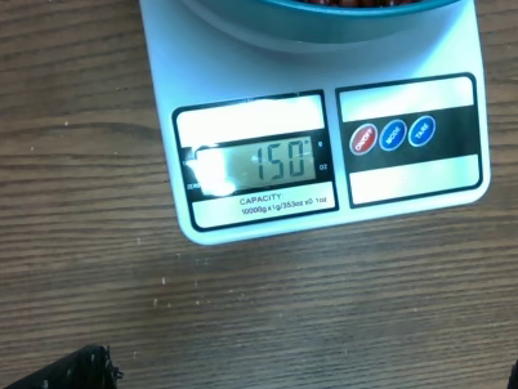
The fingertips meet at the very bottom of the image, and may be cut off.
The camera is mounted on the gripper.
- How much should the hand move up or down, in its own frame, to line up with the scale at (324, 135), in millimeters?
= up: 23
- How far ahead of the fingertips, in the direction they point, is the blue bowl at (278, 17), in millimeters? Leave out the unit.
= 65
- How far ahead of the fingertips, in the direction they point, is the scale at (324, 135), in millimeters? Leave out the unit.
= 120
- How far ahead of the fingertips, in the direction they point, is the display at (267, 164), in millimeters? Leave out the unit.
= 112
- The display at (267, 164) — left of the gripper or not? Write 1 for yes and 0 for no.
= 1
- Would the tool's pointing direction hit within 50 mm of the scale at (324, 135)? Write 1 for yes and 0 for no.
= 1
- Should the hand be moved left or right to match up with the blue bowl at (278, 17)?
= left
